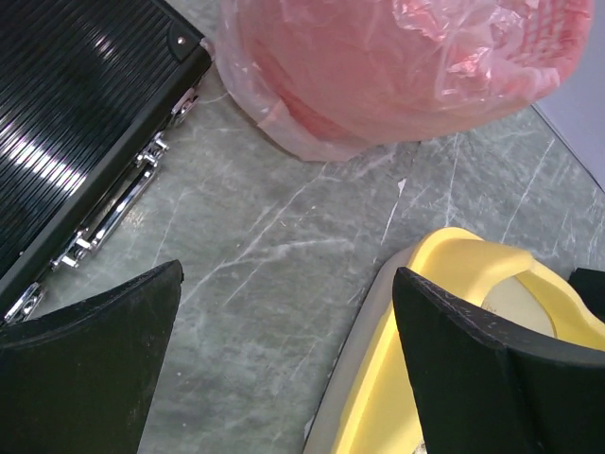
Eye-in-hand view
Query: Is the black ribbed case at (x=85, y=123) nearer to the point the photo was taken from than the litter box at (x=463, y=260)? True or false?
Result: true
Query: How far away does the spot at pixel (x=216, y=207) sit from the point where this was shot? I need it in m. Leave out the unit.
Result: 0.353
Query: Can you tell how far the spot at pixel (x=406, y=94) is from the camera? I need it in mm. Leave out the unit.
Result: 208
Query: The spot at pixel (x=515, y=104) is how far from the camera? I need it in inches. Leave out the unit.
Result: 9.1
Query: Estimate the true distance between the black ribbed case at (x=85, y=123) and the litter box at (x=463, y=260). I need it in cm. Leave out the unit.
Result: 32.3
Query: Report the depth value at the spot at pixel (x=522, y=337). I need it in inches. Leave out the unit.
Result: 3.1
